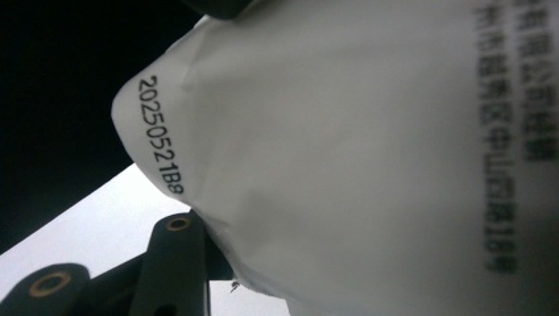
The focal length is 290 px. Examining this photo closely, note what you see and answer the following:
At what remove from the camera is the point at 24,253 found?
0.282m

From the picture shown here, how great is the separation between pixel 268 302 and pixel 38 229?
0.280 meters

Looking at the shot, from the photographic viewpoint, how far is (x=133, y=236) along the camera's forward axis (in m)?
0.274

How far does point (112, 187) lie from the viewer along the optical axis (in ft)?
1.165

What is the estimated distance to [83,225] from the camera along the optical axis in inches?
11.90

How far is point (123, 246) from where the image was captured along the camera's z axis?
0.265 m

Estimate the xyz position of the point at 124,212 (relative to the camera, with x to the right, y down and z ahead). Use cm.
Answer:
(-16.6, 5.9, 30.7)

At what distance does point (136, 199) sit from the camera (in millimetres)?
325

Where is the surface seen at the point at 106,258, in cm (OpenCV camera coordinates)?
(-15.6, 9.1, 25.6)

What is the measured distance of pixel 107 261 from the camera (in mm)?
253

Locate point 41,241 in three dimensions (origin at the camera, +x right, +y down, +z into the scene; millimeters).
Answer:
(-244, 87, 293)

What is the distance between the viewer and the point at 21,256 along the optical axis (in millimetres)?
280

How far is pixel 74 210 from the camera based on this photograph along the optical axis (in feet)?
1.083

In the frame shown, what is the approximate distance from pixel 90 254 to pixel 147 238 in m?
0.053
